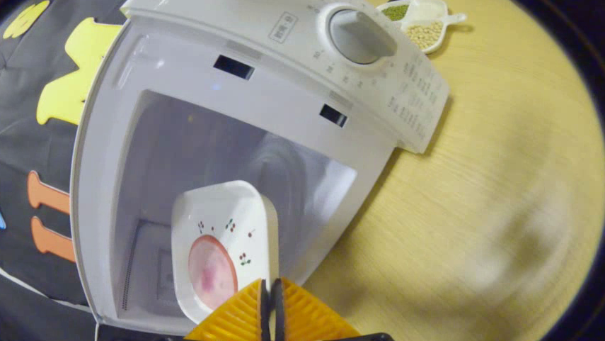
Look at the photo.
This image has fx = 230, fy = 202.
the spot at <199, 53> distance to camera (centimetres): 10.1
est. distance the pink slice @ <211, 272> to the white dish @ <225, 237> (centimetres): 4.9
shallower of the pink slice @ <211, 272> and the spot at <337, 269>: pink slice @ <211, 272>
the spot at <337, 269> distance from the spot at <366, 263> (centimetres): 3.7
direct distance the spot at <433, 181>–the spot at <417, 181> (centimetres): 1.6
